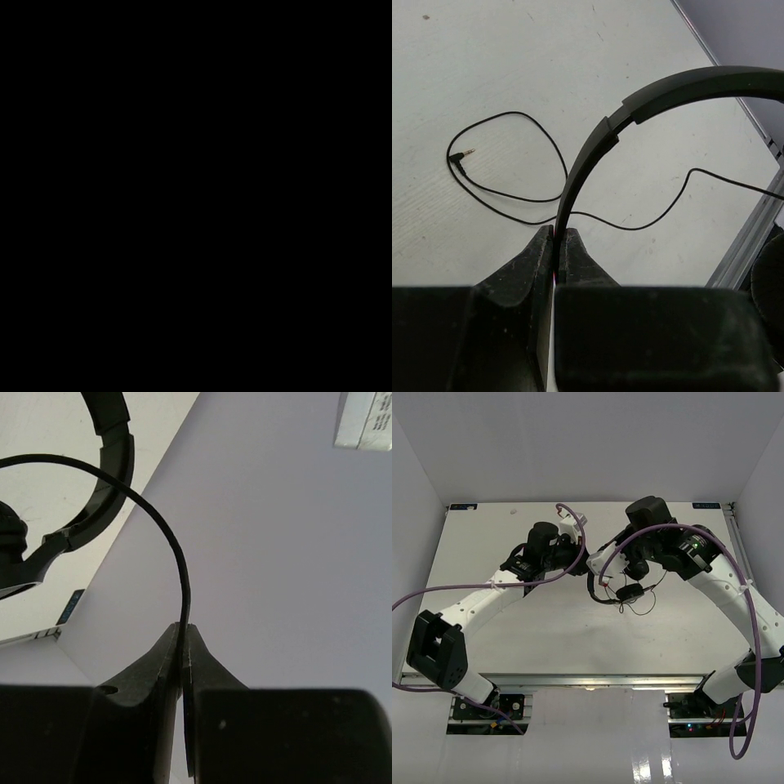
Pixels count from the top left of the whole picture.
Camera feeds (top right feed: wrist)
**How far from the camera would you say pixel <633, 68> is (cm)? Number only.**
47.8

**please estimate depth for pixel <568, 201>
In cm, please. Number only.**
12.2

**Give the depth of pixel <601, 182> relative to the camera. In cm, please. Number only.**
41.0

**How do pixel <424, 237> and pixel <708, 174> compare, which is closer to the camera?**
pixel <424, 237>

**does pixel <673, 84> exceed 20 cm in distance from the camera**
No

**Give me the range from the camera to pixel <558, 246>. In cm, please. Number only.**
12.7

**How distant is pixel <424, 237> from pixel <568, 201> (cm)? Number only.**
23.3

